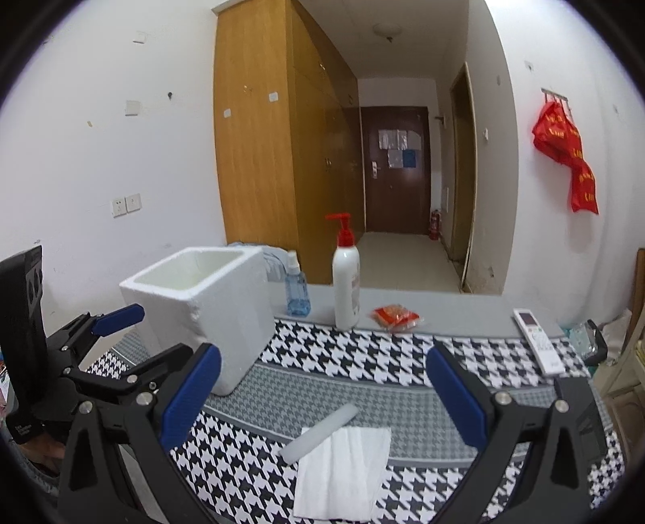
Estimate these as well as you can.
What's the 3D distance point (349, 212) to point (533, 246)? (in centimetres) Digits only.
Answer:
213.2
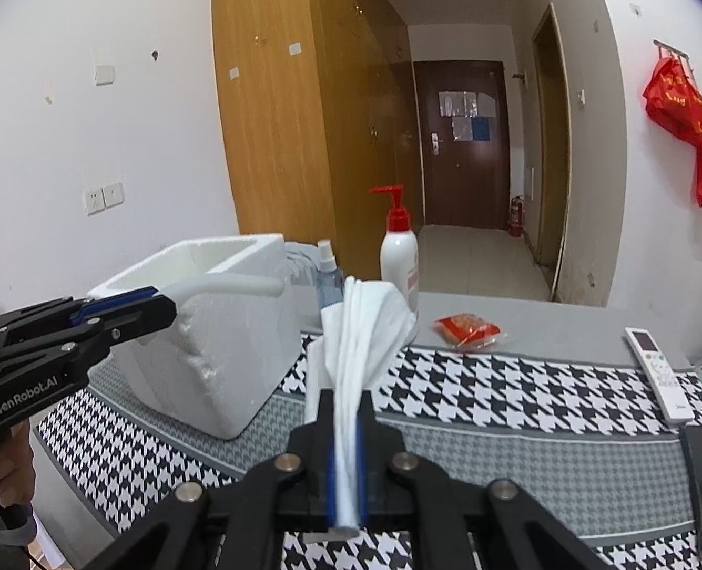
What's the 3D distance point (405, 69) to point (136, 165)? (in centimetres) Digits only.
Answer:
287.8
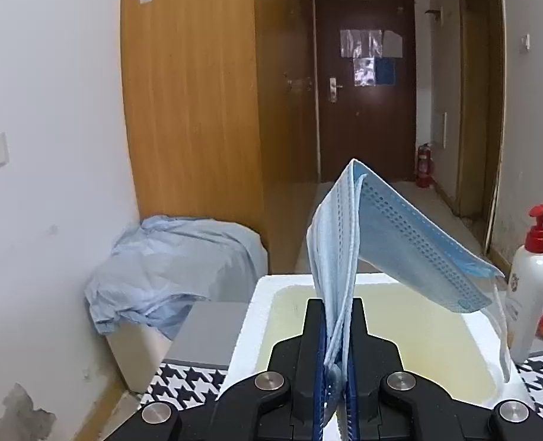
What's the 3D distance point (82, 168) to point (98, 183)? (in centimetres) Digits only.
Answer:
11.0
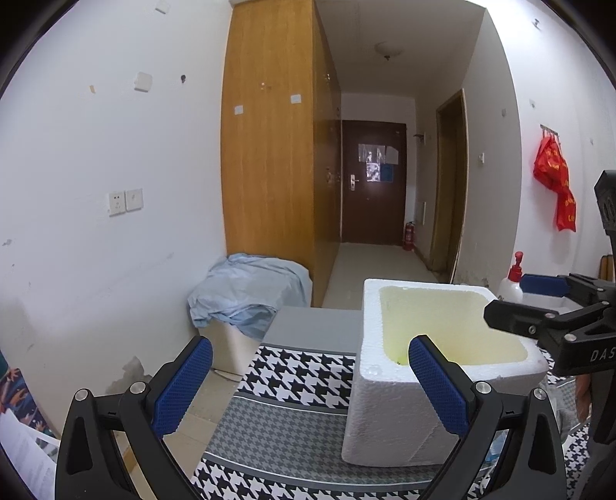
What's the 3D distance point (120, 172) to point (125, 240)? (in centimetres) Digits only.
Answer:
26.8
